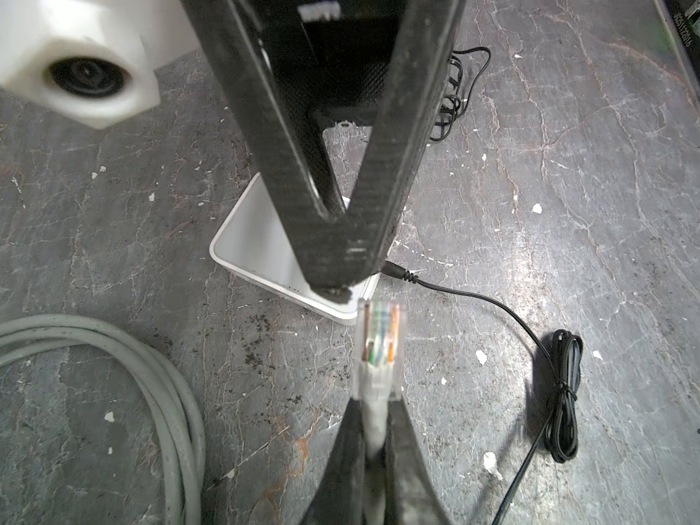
range to point 61,317 - 20.7cm
distance from point 275,271 to point 649,181 - 28.6cm
depth to point 458,292 - 18.1cm
more distant: point 649,181 or point 71,76 - Point 649,181
point 247,481 depth value - 16.8cm
point 139,392 depth estimate - 18.8cm
distance from camera to point 275,271 - 18.2cm
real distance point 139,392 to point 458,292 - 19.8cm
